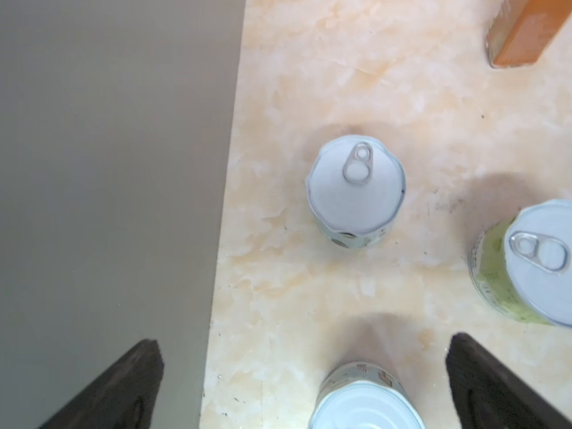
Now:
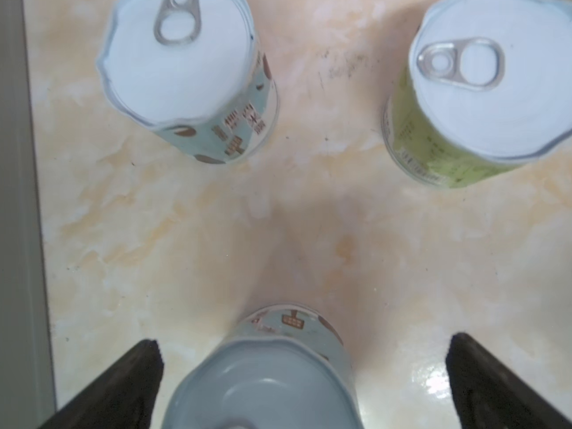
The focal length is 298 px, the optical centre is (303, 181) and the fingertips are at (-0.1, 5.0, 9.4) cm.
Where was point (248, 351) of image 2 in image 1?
[369, 390]
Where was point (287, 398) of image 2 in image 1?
[388, 427]
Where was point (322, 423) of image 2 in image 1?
out of view
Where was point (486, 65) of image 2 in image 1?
[557, 257]
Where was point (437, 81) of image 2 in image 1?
[521, 257]
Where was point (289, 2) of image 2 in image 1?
[414, 146]
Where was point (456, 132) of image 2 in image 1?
[529, 294]
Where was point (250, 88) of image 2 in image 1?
[392, 217]
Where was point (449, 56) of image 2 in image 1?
[532, 243]
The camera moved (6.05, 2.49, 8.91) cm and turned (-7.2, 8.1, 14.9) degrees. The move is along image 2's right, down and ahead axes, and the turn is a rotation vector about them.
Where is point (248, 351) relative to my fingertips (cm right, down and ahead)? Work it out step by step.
Match in image 1: (369, 390)
Lens distortion: small
Corrected for the turn = (369, 390) rotated by (7.2, -8.1, -14.9) degrees = (365, 318)
Disparity in x = 365 - 248 = 117 px
Pixels from centre = 365 - 303 = 62 px
Depth = (focal length · move right - pixels from centre · move ahead) / disparity = (298 · 6.05 - 62 · 8.91) / 117 = (1802.9 - 552.42) / 117 = 1250.48 / 117 = 10.7 cm
Right of the camera ≈ -2.0 cm
Down from the camera ≈ 5.7 cm
From the fingertips = (right, down, depth) - fingertips = (-2.0, 5.7, 10.7) - (-0.1, 5.0, 9.4) = (-1.9, 0.7, 1.3) cm
Between the fingers? maybe
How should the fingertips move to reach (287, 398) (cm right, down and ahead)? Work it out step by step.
Match in image 1: (388, 427)
Lens distortion: small
Corrected for the turn = (388, 427) rotated by (7.2, -8.1, -14.9) degrees = (387, 341)
Disparity in x = 387 - 287 = 100 px
Pixels from centre = 387 - 303 = 84 px
Depth = (focal length · move right - pixels from centre · move ahead) / disparity = (298 · 6.05 - 84 · 8.91) / 100 = (1802.9 - 748.44) / 100 = 1054.46 / 100 = 10.5 cm
Right of the camera ≈ -0.5 cm
Down from the camera ≈ 7.2 cm
From the fingertips = (right, down, depth) - fingertips = (-0.5, 7.2, 10.5) - (-0.1, 5.0, 9.4) = (-0.4, 2.2, 1.1) cm
Between the fingers? no
